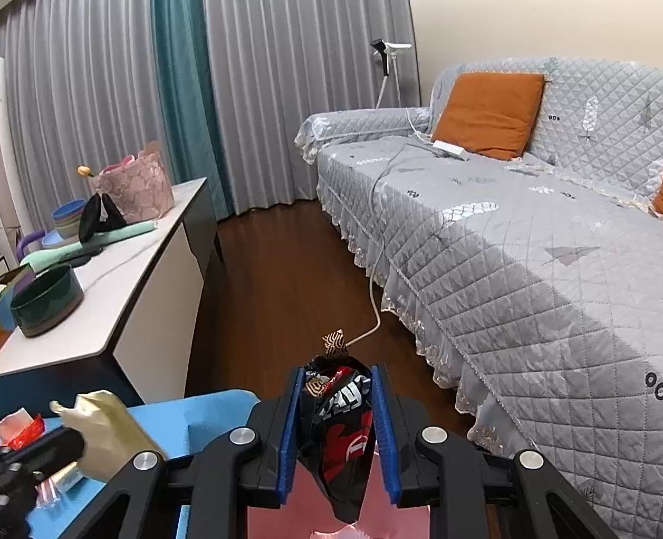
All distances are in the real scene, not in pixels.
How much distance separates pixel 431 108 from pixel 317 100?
2.464 feet

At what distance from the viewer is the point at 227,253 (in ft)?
5.25

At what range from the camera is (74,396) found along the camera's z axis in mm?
315

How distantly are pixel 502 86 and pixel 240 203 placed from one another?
5.634 ft

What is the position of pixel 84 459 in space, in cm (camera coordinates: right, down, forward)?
(-13.9, 10.0, 11.7)

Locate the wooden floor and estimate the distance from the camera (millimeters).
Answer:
[279,289], 1214 millimeters

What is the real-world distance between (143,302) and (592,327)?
612 mm

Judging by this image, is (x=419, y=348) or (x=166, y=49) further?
(x=166, y=49)

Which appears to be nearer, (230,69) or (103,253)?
(103,253)

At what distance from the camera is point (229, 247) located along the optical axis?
166.0 centimetres

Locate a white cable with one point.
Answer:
(371, 290)

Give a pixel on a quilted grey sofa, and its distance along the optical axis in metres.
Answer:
[548, 268], 0.338 metres

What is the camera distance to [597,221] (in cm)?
44.3

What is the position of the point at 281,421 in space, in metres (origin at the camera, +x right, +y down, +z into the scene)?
(-0.014, 0.042, 0.082)

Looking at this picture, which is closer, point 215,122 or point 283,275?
point 283,275

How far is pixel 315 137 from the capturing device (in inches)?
59.40

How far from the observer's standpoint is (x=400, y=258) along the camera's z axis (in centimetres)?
75.1

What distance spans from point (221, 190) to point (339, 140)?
894 mm

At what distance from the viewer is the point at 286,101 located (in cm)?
187.7

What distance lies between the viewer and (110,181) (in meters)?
0.71
